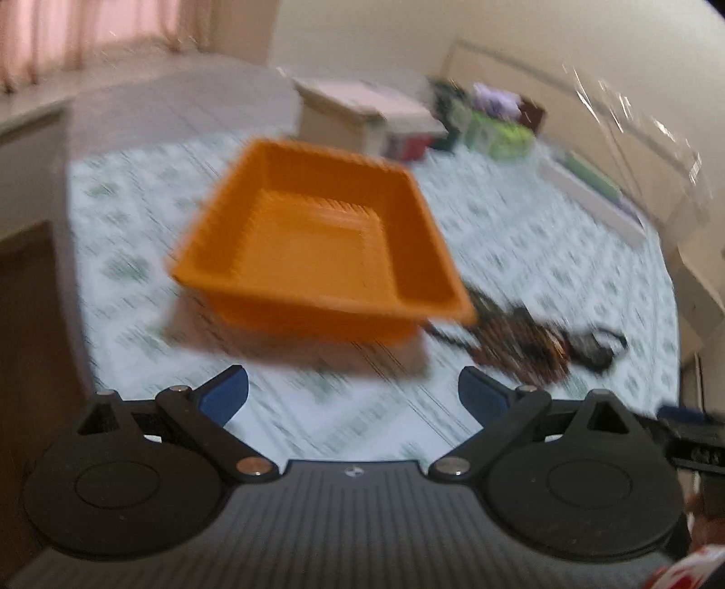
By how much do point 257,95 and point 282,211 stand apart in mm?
562

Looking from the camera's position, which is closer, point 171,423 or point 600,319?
point 171,423

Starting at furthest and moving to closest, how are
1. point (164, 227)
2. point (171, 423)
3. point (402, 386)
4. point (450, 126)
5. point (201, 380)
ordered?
point (450, 126) → point (164, 227) → point (402, 386) → point (201, 380) → point (171, 423)

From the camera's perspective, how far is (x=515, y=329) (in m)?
0.308

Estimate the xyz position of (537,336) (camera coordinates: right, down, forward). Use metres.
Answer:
(0.184, 0.050, 0.305)

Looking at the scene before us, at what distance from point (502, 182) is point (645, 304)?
1.324 ft

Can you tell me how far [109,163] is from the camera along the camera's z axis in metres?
0.372

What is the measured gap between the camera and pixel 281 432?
7.97 inches

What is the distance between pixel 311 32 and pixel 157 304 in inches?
53.45

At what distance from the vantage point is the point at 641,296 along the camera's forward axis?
1.623ft

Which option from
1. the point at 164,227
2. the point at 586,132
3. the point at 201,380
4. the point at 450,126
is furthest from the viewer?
the point at 586,132

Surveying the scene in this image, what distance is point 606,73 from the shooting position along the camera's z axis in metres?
1.116

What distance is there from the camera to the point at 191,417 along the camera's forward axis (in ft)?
0.246

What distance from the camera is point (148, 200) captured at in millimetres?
337

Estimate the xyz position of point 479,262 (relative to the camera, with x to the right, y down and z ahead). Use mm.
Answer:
(160, -33, 414)

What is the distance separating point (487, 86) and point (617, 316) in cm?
177.9

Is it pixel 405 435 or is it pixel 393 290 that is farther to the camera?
pixel 393 290

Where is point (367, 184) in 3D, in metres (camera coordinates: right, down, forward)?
(0.015, -0.128, 0.403)

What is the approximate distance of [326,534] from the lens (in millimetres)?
42

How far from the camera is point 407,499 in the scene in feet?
0.165

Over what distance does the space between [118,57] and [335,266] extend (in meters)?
1.819

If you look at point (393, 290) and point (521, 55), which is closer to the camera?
point (393, 290)

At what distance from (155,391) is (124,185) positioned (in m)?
0.301
